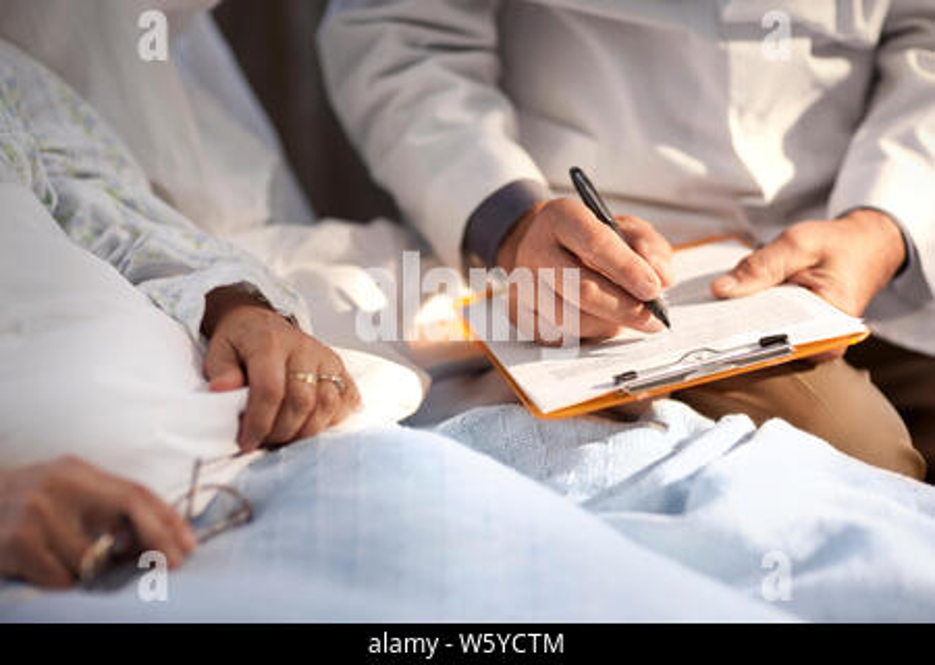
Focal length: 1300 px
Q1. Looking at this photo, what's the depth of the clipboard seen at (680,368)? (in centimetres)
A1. 87.1 centimetres

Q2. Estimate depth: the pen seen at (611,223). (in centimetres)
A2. 94.4 centimetres

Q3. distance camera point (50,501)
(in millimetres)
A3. 694 millimetres

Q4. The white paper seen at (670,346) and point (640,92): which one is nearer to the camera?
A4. The white paper seen at (670,346)

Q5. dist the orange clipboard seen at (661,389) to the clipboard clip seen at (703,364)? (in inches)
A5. 1.4 inches

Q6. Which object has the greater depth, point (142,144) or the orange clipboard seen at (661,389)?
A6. Point (142,144)

